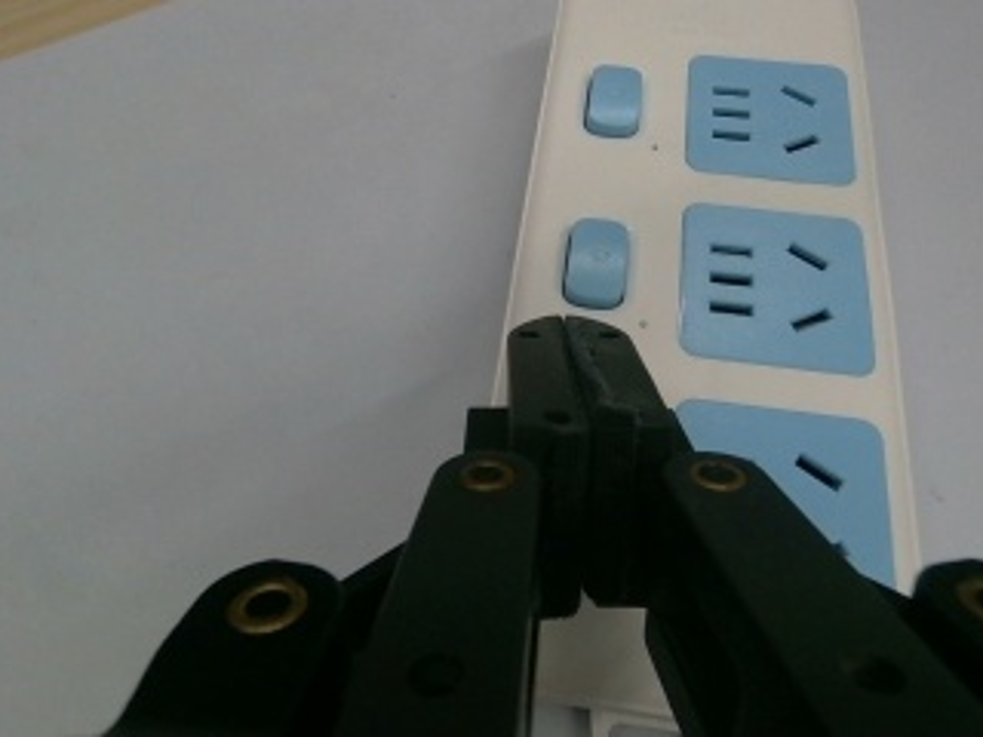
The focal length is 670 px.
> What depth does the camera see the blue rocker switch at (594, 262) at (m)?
0.123 m
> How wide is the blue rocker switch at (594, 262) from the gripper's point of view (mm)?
11 mm
